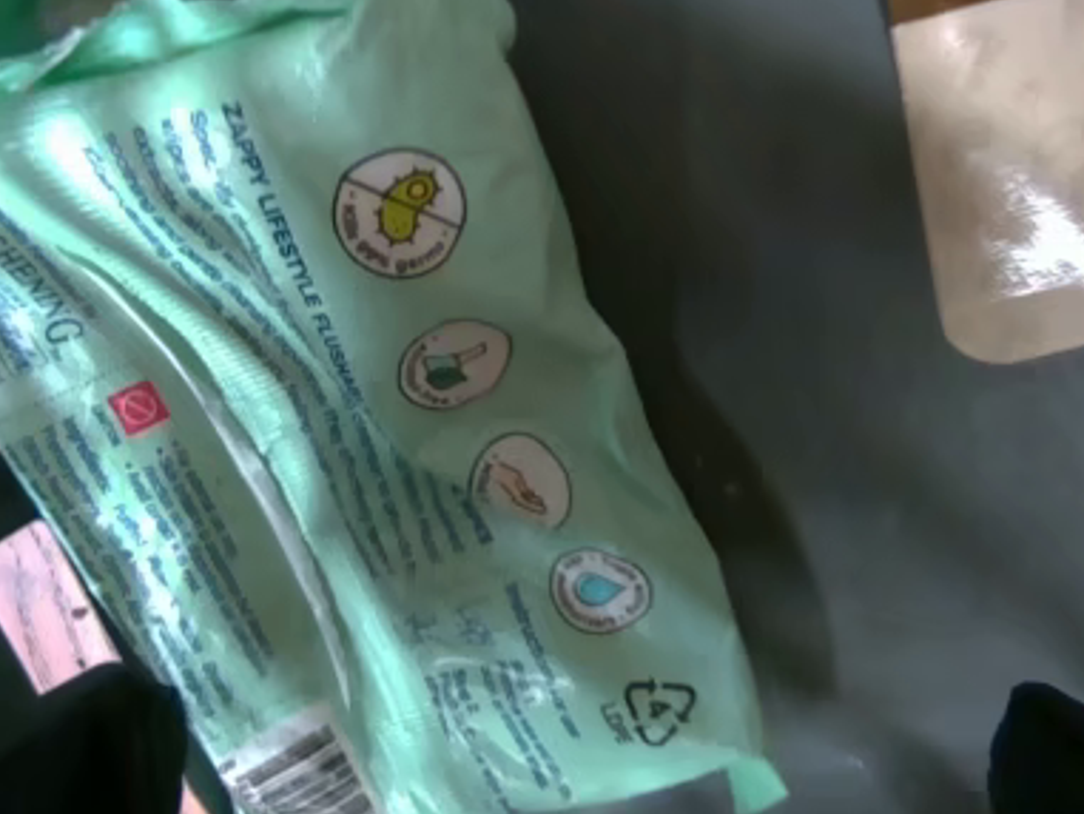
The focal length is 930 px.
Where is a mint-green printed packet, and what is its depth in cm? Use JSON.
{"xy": [217, 220], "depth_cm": 8.5}
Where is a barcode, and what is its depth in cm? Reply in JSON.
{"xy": [300, 789], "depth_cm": 12.2}
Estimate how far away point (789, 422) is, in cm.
12.4
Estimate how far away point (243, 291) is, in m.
0.09
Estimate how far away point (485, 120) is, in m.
0.09
